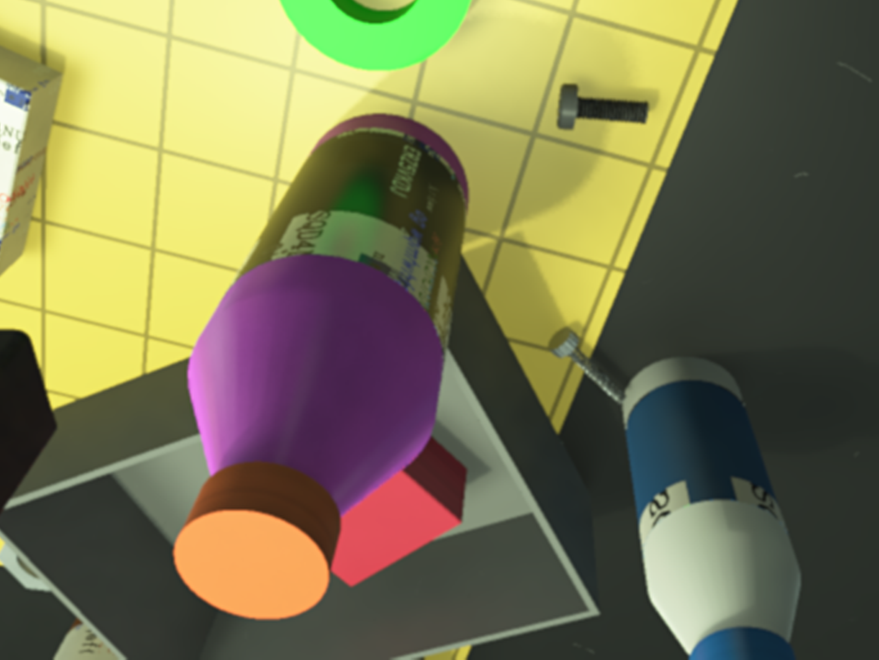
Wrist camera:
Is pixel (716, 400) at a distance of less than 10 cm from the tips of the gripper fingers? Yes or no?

no

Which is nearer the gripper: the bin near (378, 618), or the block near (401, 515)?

block

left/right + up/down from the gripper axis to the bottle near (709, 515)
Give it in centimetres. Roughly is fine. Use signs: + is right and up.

(7, -14)

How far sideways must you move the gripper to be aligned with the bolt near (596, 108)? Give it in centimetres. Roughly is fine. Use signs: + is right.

4

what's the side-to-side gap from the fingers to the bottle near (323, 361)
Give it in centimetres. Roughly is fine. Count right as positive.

-3

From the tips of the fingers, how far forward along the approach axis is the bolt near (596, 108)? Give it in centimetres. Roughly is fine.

19

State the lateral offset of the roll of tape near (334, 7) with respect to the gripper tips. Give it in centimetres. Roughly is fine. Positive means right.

-4

